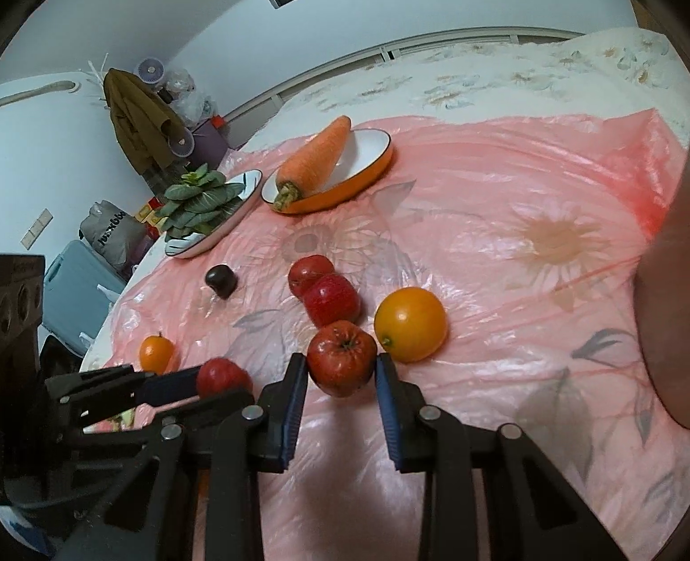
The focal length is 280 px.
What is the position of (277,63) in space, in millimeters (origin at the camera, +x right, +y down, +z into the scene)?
(-429, -1425, 1346)

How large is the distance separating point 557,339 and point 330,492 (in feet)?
0.444

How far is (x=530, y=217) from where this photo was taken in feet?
0.514

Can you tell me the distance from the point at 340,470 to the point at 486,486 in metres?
0.075

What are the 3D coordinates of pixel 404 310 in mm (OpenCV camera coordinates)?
(28, 14, 129)

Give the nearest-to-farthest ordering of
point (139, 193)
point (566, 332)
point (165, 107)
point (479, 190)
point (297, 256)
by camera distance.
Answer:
point (566, 332)
point (479, 190)
point (297, 256)
point (165, 107)
point (139, 193)

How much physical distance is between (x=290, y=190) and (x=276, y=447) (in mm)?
238

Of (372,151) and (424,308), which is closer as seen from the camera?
(424,308)

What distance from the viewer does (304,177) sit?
0.260 meters

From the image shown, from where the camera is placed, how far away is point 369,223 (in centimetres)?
22.1

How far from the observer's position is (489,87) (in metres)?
0.349

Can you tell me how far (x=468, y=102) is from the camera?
1.044 ft

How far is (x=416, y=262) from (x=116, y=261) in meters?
1.537

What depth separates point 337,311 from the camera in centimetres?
15.7

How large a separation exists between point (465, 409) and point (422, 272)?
0.088m

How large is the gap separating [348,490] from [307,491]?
22 mm

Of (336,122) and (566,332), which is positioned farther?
(336,122)

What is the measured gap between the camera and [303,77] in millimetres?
1432

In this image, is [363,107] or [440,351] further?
[363,107]

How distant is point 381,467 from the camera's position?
0.103 metres

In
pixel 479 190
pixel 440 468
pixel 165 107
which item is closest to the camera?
pixel 440 468

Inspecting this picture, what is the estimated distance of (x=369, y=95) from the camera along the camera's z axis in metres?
0.533

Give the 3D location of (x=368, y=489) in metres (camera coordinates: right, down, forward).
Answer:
(0.011, 0.094, 0.098)
